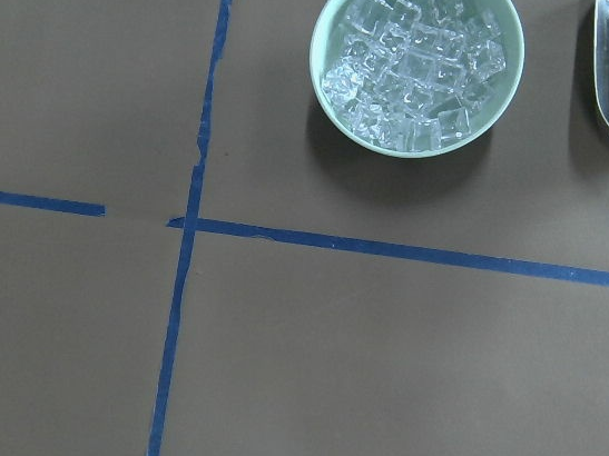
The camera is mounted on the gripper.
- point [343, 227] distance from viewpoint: 38.7 centimetres
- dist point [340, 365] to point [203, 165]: 18.7 centimetres
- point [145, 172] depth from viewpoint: 41.5 centimetres
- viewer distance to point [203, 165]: 40.8 centimetres
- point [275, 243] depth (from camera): 39.4 centimetres
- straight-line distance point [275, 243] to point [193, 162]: 9.2 centimetres
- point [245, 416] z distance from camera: 38.8 centimetres
